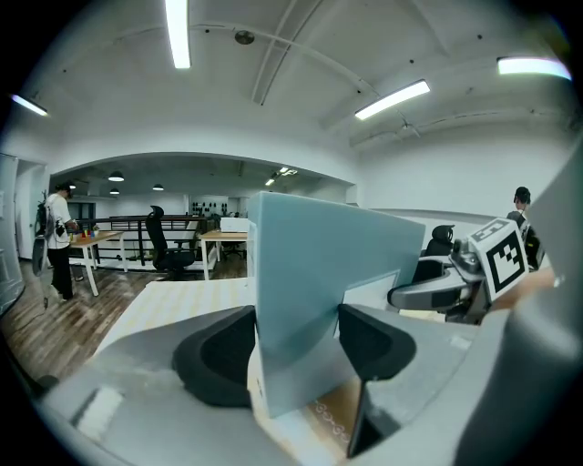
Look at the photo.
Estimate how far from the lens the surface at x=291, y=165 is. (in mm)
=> Looks like 2548 millimetres.
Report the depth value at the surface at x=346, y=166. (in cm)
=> 309.5 centimetres from the camera.
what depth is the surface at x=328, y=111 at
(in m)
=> The surface at x=328, y=111 sits about 2.239 metres away.
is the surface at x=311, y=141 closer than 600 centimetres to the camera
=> Yes
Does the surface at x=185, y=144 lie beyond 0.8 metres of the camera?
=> Yes
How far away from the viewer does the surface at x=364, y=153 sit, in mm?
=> 3069 millimetres, roughly.
